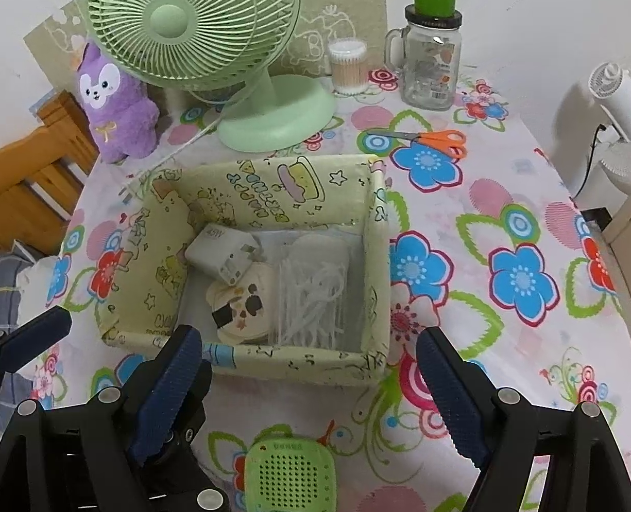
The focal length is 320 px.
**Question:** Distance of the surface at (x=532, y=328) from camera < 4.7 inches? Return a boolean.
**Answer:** false

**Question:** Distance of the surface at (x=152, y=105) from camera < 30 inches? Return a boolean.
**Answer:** true

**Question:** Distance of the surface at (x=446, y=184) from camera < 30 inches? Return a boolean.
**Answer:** true

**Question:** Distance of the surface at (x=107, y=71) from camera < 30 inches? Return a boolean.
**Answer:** true

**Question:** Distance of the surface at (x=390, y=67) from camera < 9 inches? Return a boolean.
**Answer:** false

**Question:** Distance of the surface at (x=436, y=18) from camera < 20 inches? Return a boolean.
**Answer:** true

